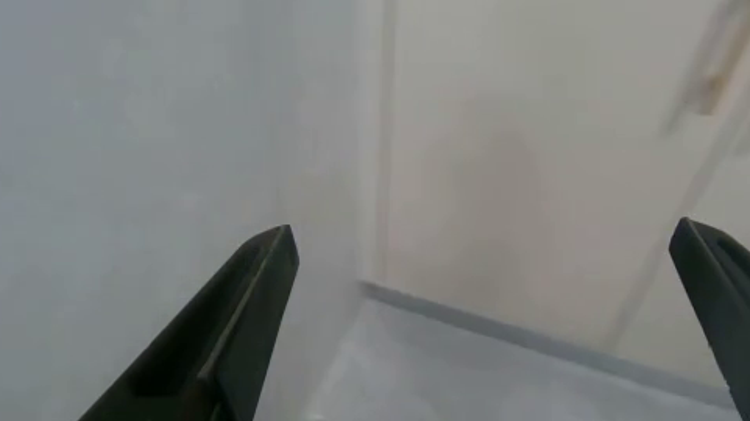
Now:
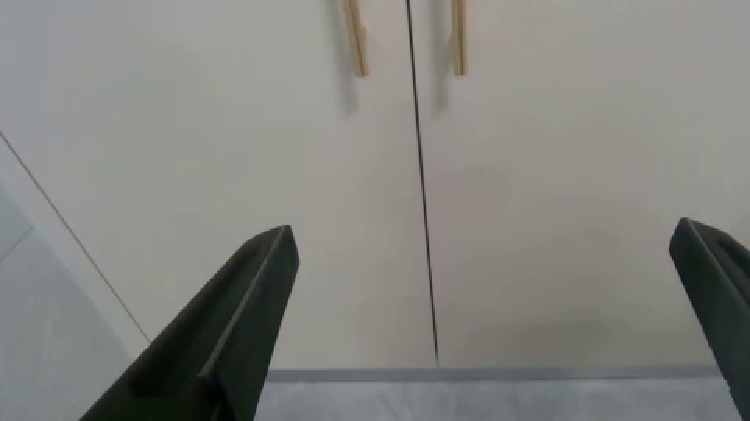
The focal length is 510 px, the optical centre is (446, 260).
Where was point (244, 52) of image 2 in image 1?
[620, 72]
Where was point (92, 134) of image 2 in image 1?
[467, 97]
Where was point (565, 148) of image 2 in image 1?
out of view
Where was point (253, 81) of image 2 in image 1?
[612, 94]
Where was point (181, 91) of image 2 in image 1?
[554, 86]
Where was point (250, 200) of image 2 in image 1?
[550, 175]
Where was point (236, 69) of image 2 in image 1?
[606, 82]
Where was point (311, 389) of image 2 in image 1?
[485, 331]
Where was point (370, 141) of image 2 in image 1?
[671, 159]
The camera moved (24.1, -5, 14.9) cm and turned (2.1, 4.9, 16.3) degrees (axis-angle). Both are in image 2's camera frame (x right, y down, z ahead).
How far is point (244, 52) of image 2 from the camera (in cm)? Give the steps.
In image 1: (620, 72)
Lens distortion: small
Without the rotation = (620, 72) rotated by (-2.1, -4.9, -16.3) degrees = (517, 63)
Shift in x = 517 − 244 = 273 px
Pixels from centre = 517 − 446 = 71 px
Depth = (focal length × move right − pixels from centre × move ahead) ÷ shift = (510 × 24.1 − 71 × 14.9) ÷ 273 = (12291 − 1057.9) ÷ 273 = 11233.1 ÷ 273 = 41.1 cm
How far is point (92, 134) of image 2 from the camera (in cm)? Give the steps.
In image 1: (467, 97)
Lens distortion: small
Without the rotation = (467, 97) rotated by (-2.1, -4.9, -16.3) degrees = (380, 123)
Shift in x = 380 − 92 = 288 px
Pixels from centre = 380 − 446 = -66 px
Depth = (focal length × move right − pixels from centre × move ahead) ÷ shift = (510 × 24.1 − (-66) × 14.9) ÷ 288 = (12291 − (-983.4)) ÷ 288 = 13274.4 ÷ 288 = 46.1 cm
